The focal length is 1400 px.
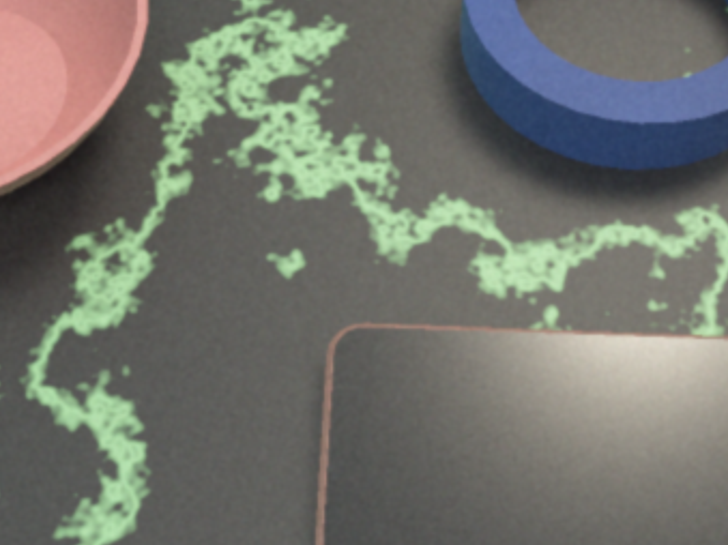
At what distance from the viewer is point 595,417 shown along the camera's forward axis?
0.384 metres

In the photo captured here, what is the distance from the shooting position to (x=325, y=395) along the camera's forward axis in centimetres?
38.9

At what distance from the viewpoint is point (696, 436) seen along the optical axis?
38.1 cm

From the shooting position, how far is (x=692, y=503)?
371 millimetres

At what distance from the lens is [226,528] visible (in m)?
0.377

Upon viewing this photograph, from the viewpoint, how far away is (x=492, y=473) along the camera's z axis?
37.6 centimetres

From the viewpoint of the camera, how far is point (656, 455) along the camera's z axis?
1.240 feet

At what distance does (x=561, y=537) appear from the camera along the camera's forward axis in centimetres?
36.7

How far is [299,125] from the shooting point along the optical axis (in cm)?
44.4
